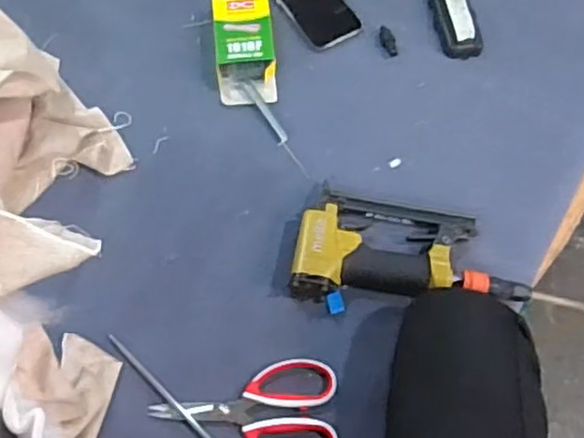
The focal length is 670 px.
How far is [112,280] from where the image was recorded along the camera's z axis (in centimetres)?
75.0

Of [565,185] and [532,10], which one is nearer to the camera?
[565,185]

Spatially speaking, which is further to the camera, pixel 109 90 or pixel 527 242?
pixel 109 90

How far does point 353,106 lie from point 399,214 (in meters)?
0.16

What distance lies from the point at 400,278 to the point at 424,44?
0.33m

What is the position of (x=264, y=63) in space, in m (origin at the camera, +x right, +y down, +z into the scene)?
(-0.036, -0.200, 0.847)

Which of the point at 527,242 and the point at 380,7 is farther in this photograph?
the point at 380,7

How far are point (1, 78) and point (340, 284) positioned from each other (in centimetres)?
42.0

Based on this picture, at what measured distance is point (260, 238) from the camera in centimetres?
77.5

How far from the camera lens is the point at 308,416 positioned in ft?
2.26

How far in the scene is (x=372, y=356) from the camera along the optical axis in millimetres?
710

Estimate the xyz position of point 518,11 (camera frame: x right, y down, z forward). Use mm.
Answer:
(301, -278, 895)

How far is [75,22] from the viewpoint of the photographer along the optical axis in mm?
899

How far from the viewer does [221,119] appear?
83.9 cm

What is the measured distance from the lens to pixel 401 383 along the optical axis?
64.0 centimetres

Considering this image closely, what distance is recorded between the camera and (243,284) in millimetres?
751

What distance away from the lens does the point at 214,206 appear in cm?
79.5

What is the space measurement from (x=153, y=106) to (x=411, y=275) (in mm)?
387

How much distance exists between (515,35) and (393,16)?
161 mm

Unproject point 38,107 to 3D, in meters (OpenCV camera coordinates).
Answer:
(-0.317, -0.140, 0.813)

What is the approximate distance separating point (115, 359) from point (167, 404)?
0.245ft
